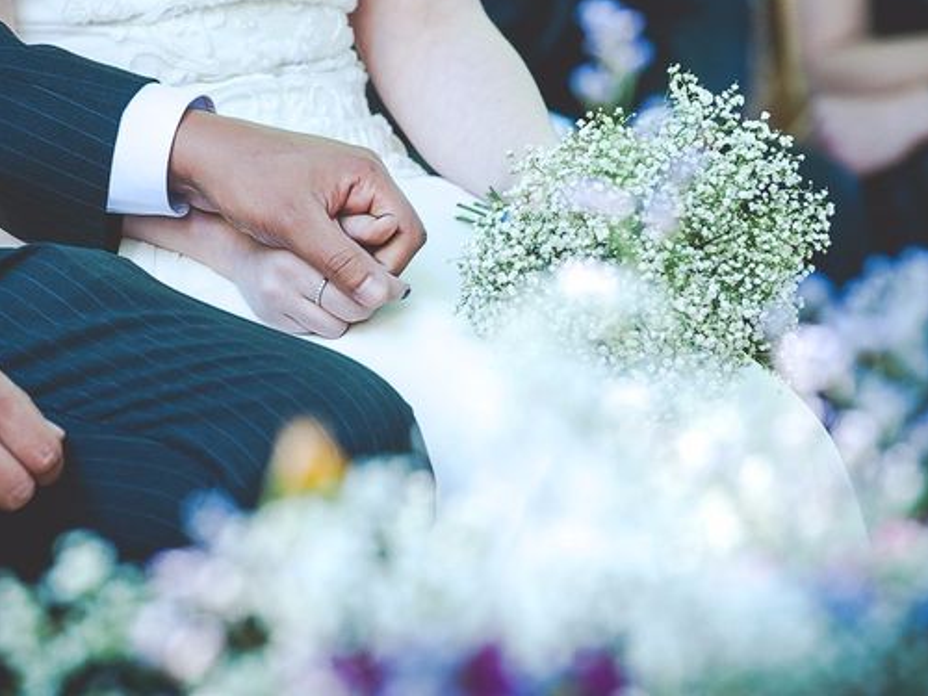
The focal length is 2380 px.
How wide is the bouquet of white flowers near (x=657, y=229), so I know how far to open the claw? In centimeters, please.
=> 22 centimetres
